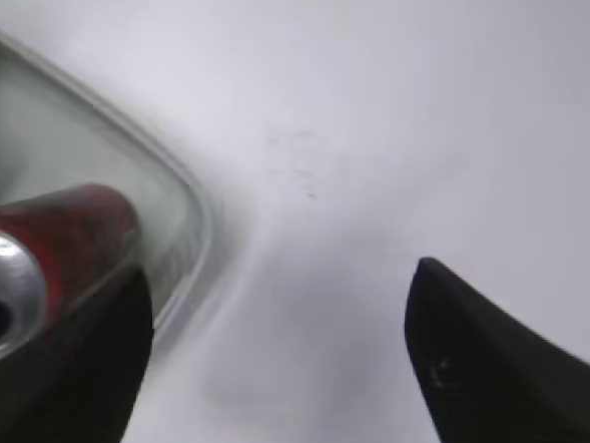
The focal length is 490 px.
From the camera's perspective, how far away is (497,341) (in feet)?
0.279

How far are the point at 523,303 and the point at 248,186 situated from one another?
227 millimetres

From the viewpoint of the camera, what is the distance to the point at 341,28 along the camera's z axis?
342 mm

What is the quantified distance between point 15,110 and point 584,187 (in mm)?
411

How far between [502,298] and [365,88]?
18.9 centimetres

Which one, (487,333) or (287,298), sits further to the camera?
(287,298)

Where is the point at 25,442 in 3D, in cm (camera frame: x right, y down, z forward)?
(-3.4, 2.8, 6.3)

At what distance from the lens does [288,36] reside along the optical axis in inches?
13.32

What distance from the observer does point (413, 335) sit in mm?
121

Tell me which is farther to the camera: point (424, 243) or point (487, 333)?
point (424, 243)

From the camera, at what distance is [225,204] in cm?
34.7

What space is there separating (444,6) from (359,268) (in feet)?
0.648

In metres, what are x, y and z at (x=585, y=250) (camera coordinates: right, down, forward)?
(0.222, 0.022, 0.384)

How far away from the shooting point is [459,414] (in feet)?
0.320

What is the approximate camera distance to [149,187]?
13.36 inches

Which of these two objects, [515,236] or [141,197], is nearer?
[141,197]

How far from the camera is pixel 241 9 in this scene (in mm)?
332

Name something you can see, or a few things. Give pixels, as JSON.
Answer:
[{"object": "cola", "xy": [46, 241]}]
